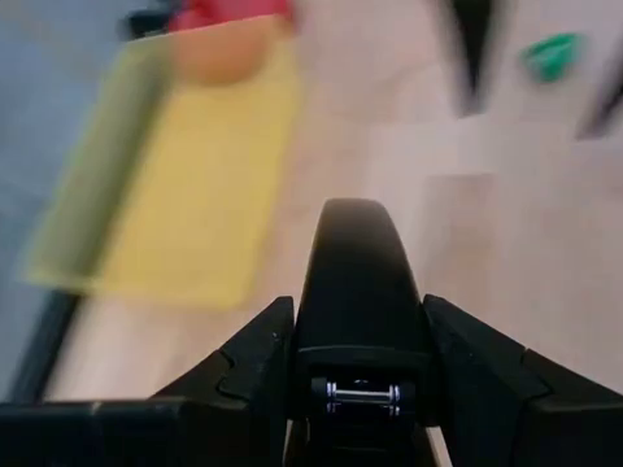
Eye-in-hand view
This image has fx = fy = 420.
Question: Quick one: depth of the yellow tray at (208, 169)?
1: 791 millimeters
2: 409 millimeters
3: 1529 millimeters
Answer: 2

Question: Quick one: depth of the spot at (162, 196)?
1: 415 millimeters
2: 221 millimeters
3: 778 millimeters
Answer: 1

Question: Quick one: depth of the spot at (218, 179)?
1: 828 millimeters
2: 399 millimeters
Answer: 2

Question: Quick one: depth of the spot at (563, 193)?
1: 426 millimeters
2: 283 millimeters
Answer: 2

Question: Quick one: depth of the spot at (438, 71)?
1: 566 millimeters
2: 363 millimeters
Answer: 2

